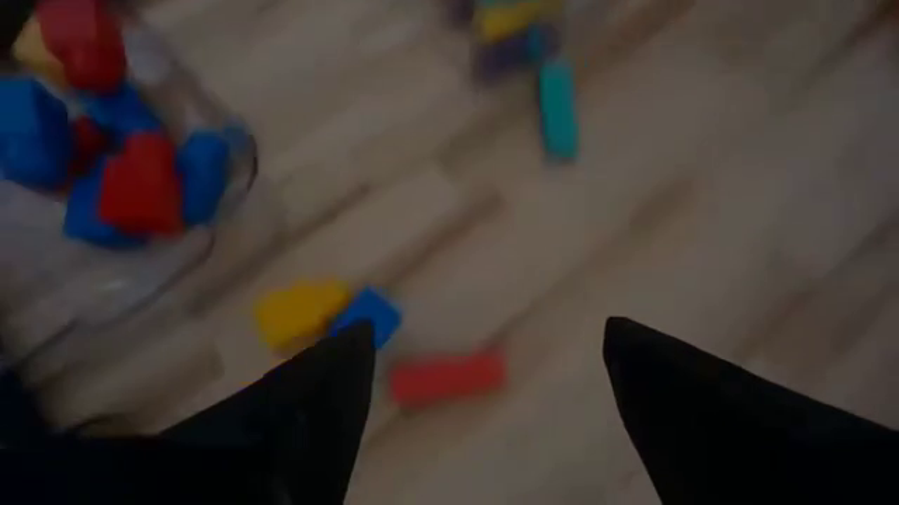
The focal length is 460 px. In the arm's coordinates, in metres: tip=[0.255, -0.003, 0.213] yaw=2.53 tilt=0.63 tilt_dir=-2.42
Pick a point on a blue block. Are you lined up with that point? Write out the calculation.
Blue block: at (556, 75)
Where the gripper would land if lowered vertically: (417, 363)
Gap right in the picture ≈ 0.108 m
Gap up in the picture ≈ 0.226 m
Picture right, in the arm's axes = (cos(yaw), sin(yaw)) = (cos(2.53), sin(2.53)) = (-0.819, 0.574)
Picture up, in the arm's axes = (-sin(yaw), cos(yaw)) = (-0.574, -0.819)
Move = gap right × picture right + gap up × picture up = 0.108 × (-0.819, 0.574) + 0.226 × (-0.574, -0.819) = (-0.218, -0.123) m
New position = tip + move = (0.255, -0.003) + (-0.218, -0.123) = (0.037, -0.126) m
Length of the move = √((-0.218)² + (-0.123)²) = 0.250 m
Lined up (within 0.02 m)? 0.250 ≥ 0.02, so no
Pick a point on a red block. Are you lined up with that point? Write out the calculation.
Red block: at (429, 380)
Where the gripper would land if lowered vertically: (417, 363)
Gap right in the picture ≈ 0.007 m
Gap up in the picture ≈ -0.012 m
Picture right, in the arm's axes = (cos(yaw), sin(yaw)) = (cos(2.53), sin(2.53)) = (-0.819, 0.574)
Picture up, in the arm's axes = (-sin(yaw), cos(yaw)) = (-0.574, -0.819)
Move = gap right × picture right + gap up × picture up = 0.007 × (-0.819, 0.574) + (-0.012) × (-0.574, -0.819) = (0.001, 0.014) m
New position = tip + move = (0.255, -0.003) + (0.001, 0.014) = (0.256, 0.011) m
Length of the move = √(0.001² + 0.014²) = 0.014 m
Lined up (within 0.02 m)? 0.014 < 0.02, so yes
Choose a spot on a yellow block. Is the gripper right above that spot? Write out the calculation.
Yellow block: at (298, 309)
Where the gripper would land if lowered vertically: (417, 363)
Gap right in the picture ≈ -0.078 m
Gap up in the picture ≈ 0.032 m
Picture right, in the arm's axes = (cos(yaw), sin(yaw)) = (cos(2.53), sin(2.53)) = (-0.819, 0.574)
Picture up, in the arm's axes = (-sin(yaw), cos(yaw)) = (-0.574, -0.819)
Move = gap right × picture right + gap up × picture up = -0.078 × (-0.819, 0.574) + 0.032 × (-0.574, -0.819) = (0.046, -0.071) m
New position = tip + move = (0.255, -0.003) + (0.046, -0.071) = (0.301, -0.074) m
Length of the move = √(0.046² + (-0.071)²) = 0.085 m
Lined up (within 0.02 m)? 0.085 ≥ 0.02, so no
